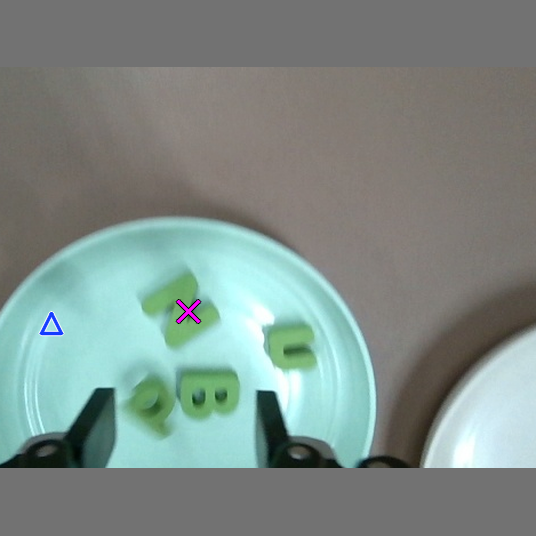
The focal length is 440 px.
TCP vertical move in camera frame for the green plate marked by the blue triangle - up
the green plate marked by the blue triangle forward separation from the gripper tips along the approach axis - 6 centimeters
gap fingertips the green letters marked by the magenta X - 7 centimeters
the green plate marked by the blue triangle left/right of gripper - left
